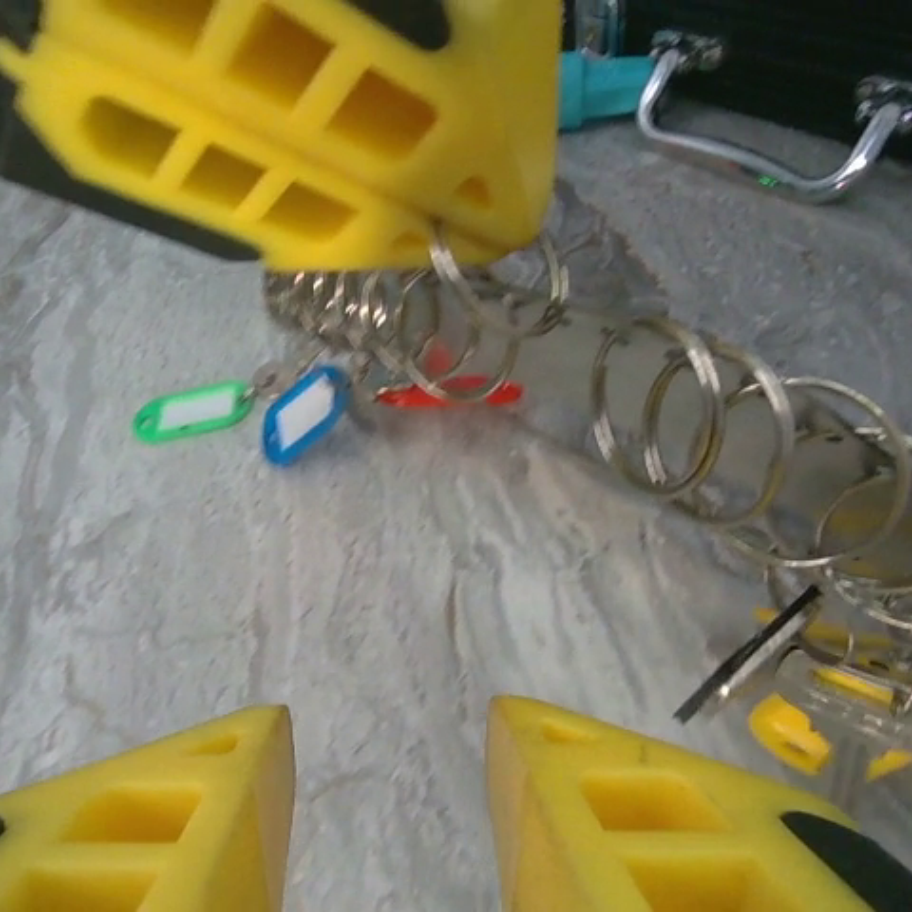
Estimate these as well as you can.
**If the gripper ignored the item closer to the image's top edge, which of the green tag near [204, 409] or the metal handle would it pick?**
the green tag

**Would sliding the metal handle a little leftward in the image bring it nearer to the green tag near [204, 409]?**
yes

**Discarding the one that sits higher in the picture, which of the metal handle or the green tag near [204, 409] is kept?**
the green tag

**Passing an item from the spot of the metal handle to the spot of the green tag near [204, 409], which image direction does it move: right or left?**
left

